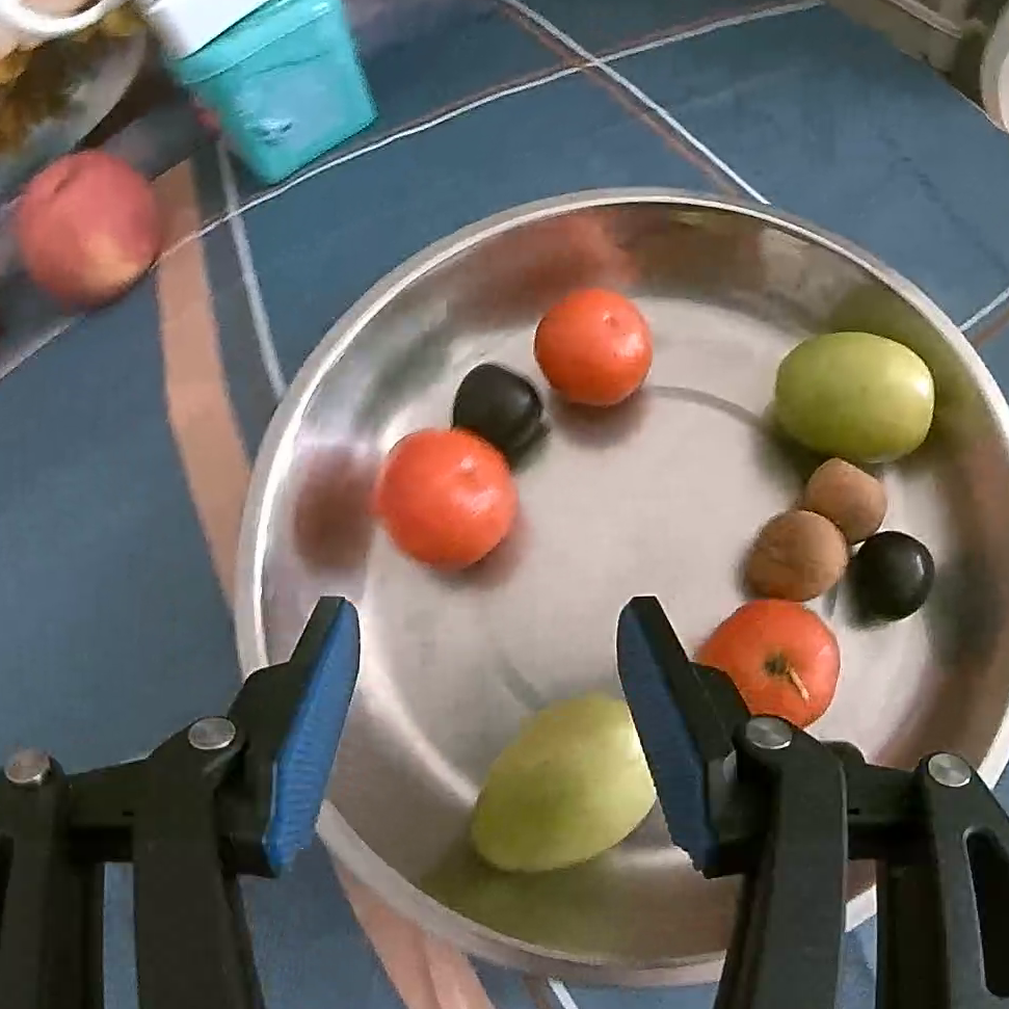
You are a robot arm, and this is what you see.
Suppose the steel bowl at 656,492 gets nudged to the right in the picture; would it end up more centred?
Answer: no
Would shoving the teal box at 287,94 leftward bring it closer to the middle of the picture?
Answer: no
